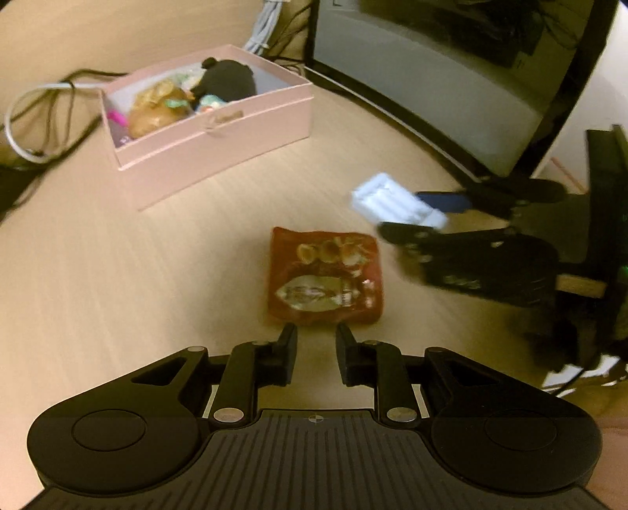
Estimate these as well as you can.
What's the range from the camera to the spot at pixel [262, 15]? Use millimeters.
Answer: 313
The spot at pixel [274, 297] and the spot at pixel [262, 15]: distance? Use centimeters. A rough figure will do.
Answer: 40
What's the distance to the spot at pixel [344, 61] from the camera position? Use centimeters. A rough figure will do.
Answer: 33
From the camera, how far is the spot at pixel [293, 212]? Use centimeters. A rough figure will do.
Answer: 25
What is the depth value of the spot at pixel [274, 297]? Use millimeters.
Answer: 189
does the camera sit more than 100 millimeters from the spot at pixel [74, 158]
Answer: yes
